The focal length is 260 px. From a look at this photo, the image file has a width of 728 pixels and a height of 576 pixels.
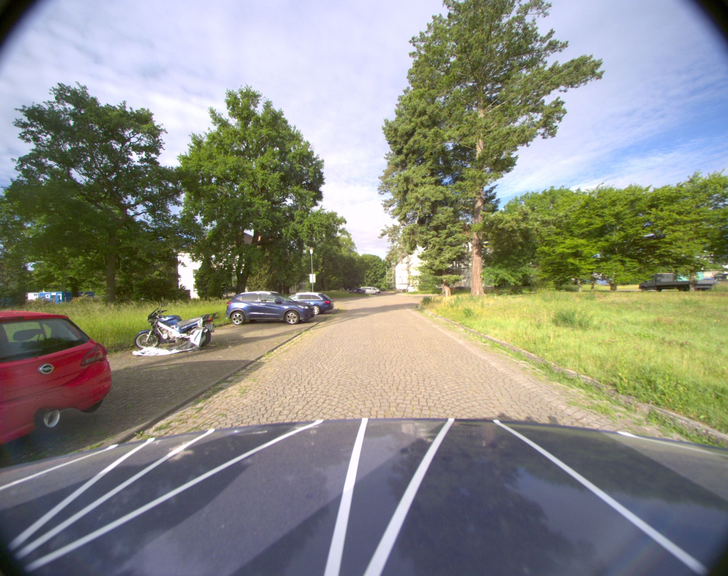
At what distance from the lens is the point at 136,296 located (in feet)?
93.1

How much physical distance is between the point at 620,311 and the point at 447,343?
945 centimetres

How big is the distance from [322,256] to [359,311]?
47.3 m

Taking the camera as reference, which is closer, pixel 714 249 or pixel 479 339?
pixel 479 339

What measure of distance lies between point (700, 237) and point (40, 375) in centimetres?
3659

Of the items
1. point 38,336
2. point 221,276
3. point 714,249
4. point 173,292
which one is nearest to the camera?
point 38,336

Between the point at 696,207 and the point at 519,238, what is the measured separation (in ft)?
55.5

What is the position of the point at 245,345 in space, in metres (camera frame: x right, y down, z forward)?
(-3.86, 1.76, 8.25)

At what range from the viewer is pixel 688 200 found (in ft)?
70.9

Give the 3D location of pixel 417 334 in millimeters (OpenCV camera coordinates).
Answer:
(1866, 1554, 9137)

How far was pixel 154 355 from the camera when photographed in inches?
265

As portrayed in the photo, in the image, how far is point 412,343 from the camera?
7686 mm

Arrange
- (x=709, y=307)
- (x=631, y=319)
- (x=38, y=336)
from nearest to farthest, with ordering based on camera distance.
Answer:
(x=38, y=336) < (x=631, y=319) < (x=709, y=307)

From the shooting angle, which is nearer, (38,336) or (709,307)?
(38,336)

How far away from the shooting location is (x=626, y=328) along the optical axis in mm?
7833

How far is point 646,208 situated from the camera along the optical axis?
2280 centimetres

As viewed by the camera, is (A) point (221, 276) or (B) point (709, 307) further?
(A) point (221, 276)

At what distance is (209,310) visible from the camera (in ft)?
42.2

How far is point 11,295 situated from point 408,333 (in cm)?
4731

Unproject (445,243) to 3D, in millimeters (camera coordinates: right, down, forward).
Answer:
(7068, -4233, 22682)

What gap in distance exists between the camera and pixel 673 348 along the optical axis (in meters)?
5.14

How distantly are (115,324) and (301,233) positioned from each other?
24729 millimetres

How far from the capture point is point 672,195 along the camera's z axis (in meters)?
21.2
